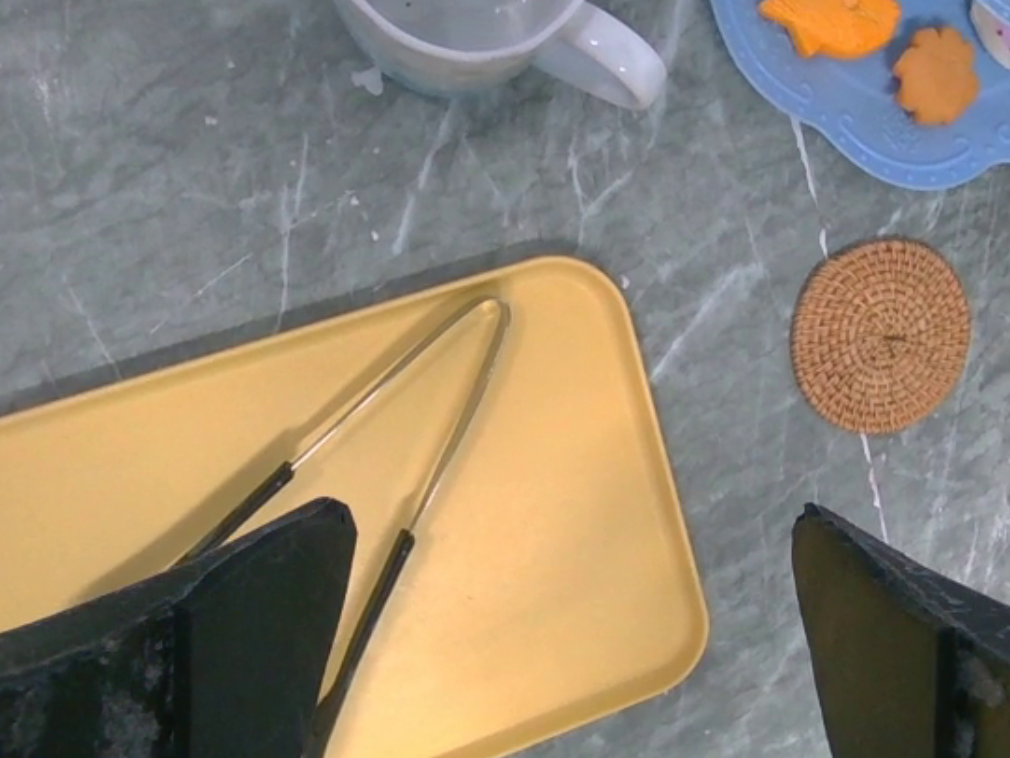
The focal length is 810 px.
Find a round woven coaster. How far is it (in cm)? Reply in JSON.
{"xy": [880, 331], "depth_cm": 40.0}
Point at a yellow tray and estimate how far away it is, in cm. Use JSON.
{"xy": [45, 505], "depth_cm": 32.5}
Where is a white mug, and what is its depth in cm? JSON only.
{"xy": [452, 25], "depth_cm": 32.8}
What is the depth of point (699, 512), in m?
0.403
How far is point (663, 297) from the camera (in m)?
0.375
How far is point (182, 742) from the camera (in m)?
0.090
